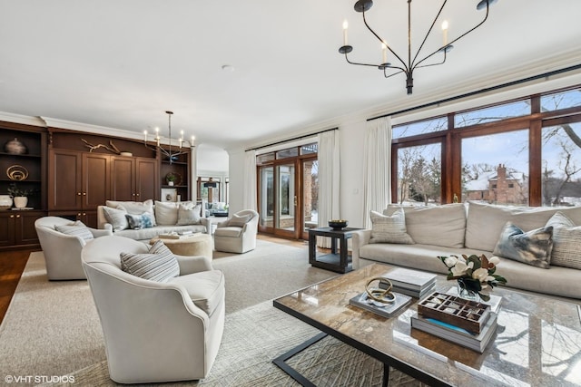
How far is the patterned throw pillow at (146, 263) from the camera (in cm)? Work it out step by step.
Endpoints: (120, 261), (178, 261)
Actual size ≈ 38.1 cm
Size in pixels = 178 − 120 = 58 px
Focal length ≈ 260 px
Distance from the camera = focal length × actual size ÷ size in pixels = 260 × 38.1 ÷ 58 = 170.8 cm
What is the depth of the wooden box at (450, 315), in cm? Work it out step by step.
Endpoints: (421, 301), (485, 322)
Actual size ≈ 32.6 cm
Size in pixels = √((485 − 421)² + (322 − 301)²) = 67 px
Distance from the camera = focal length × actual size ÷ size in pixels = 260 × 32.6 ÷ 67 = 126.5 cm
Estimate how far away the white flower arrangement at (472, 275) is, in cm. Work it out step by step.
Endpoints: (437, 256), (507, 281)
Actual size ≈ 39.0 cm
Size in pixels = √((507 − 437)² + (281 − 256)²) = 74 px
Distance from the camera = focal length × actual size ÷ size in pixels = 260 × 39.0 ÷ 74 = 137.0 cm
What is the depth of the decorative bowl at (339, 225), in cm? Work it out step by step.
Endpoints: (328, 224), (347, 224)
Actual size ≈ 28.9 cm
Size in pixels = 347 − 328 = 19 px
Distance from the camera = focal length × actual size ÷ size in pixels = 260 × 28.9 ÷ 19 = 395.5 cm
